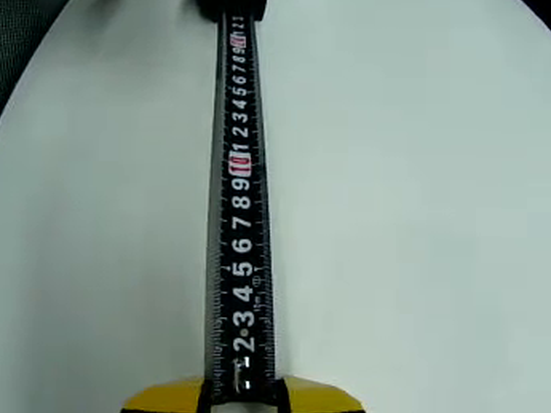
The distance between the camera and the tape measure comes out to one hundred fourteen millimetres.
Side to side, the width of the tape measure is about twenty-four millimetres.
